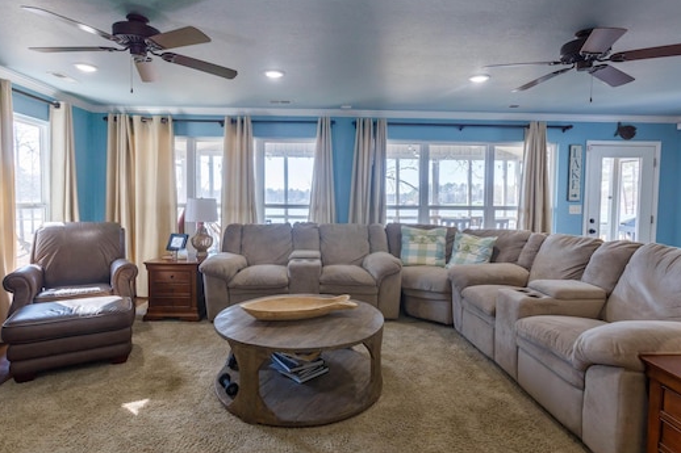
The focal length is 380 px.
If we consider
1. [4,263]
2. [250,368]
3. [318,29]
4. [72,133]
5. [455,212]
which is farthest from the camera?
[455,212]

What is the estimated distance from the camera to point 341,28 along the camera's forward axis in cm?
252

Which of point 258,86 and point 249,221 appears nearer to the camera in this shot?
point 258,86

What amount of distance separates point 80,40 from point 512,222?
17.2 feet

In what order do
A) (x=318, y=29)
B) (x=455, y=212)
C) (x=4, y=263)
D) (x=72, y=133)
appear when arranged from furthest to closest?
(x=455, y=212) → (x=72, y=133) → (x=4, y=263) → (x=318, y=29)

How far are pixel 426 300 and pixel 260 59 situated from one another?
2.80 m

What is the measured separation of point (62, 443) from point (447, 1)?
3.19 metres

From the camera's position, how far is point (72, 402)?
234 centimetres

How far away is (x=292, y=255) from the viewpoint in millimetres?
4296

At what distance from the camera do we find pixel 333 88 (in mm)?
3985

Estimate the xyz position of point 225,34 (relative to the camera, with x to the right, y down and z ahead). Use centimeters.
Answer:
(-81, -136, 264)

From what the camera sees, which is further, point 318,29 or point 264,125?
point 264,125

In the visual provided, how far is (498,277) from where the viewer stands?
3548 millimetres

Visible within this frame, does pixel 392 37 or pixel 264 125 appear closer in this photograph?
pixel 392 37

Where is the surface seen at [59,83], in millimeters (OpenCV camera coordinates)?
(-2927, -1499, 3903)

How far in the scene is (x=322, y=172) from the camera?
16.5 ft

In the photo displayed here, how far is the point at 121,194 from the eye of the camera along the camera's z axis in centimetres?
480

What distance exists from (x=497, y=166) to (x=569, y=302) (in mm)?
3089

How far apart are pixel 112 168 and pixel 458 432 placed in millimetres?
4835

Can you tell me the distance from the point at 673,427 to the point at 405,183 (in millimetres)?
4042

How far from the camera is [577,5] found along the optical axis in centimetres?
221

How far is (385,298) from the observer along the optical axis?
398cm

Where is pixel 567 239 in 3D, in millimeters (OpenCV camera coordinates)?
(2007, 113, 3328)
